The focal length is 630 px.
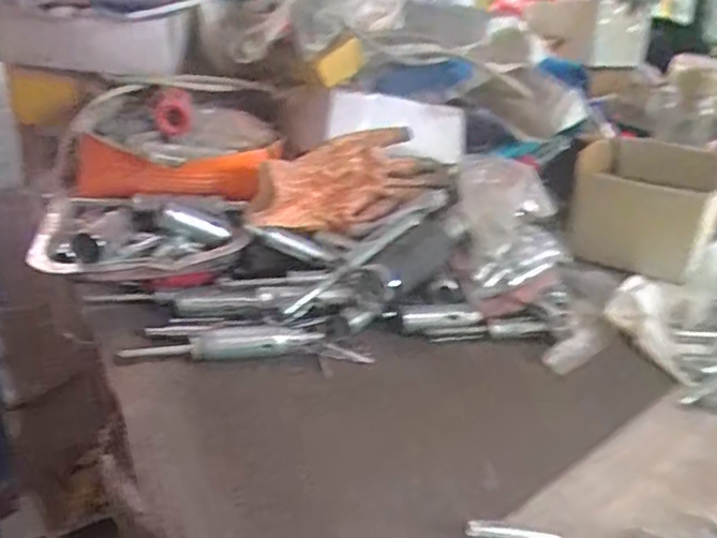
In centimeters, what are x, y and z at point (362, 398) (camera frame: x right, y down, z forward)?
(0.3, 9.7, 47.8)

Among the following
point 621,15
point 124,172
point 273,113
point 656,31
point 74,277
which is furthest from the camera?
point 656,31

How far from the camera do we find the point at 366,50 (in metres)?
0.67

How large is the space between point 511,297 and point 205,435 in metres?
0.30

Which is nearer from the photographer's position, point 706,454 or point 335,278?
point 706,454

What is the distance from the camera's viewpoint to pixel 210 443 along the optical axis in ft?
1.39

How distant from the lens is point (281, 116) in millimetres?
690

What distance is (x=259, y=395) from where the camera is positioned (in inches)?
18.35

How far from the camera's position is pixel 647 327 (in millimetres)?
553

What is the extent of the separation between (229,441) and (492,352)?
0.778 ft

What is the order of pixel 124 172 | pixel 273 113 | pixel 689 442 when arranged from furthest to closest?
1. pixel 273 113
2. pixel 124 172
3. pixel 689 442

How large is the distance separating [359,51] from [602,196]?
298 mm

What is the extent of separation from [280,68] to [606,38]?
598mm

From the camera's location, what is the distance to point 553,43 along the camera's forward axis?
0.94 meters

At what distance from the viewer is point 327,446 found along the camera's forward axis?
42.9cm

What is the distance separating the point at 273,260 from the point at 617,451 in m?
0.32

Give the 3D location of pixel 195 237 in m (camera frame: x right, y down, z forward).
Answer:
(-0.144, -0.028, 0.560)

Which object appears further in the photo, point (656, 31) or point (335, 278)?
point (656, 31)

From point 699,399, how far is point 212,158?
45.3 centimetres

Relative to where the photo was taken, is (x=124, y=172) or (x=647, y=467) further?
(x=124, y=172)

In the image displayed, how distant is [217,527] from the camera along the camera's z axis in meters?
0.37

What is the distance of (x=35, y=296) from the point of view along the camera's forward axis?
3.348 ft

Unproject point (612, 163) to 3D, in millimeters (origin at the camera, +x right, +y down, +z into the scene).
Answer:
(314, -130, 784)
